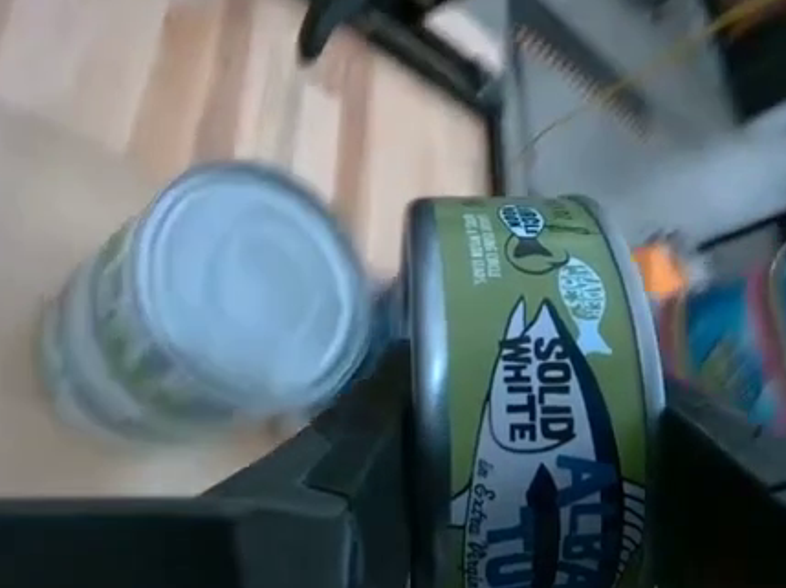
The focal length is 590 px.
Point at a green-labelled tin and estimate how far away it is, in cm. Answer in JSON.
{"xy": [537, 370], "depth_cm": 8.2}
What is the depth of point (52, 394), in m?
0.214
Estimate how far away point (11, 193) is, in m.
0.229
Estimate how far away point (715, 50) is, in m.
5.806
